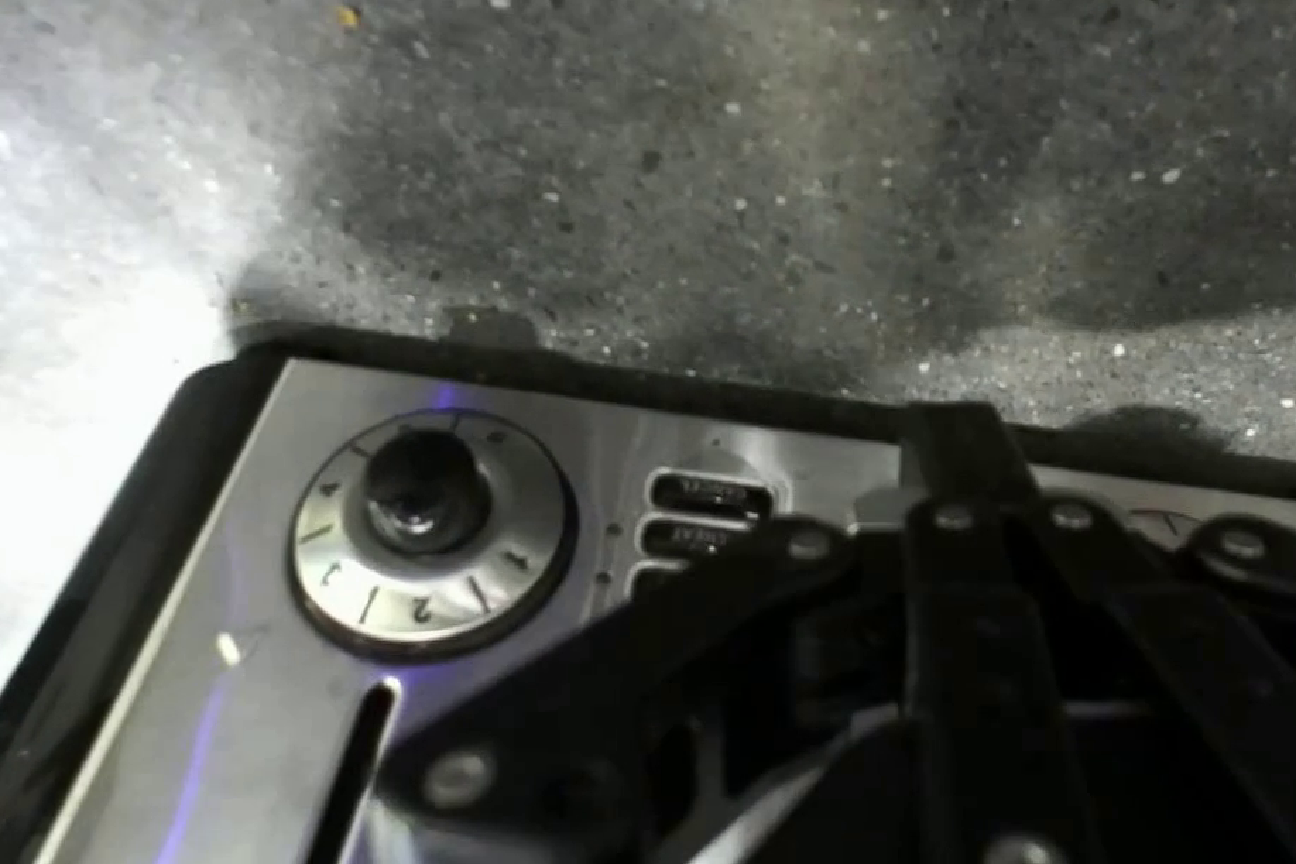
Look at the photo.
will need to grip the black knob seen at <427, 489>, how wide is it
No need to be exact. 2 cm
How long would a straight line from the button seen at <709, 497> to the black knob seen at <427, 489> be? No need to be exact. 6 cm
Distance from camera: which is greater, the black knob seen at <427, 489> or the button seen at <709, 497>? the button
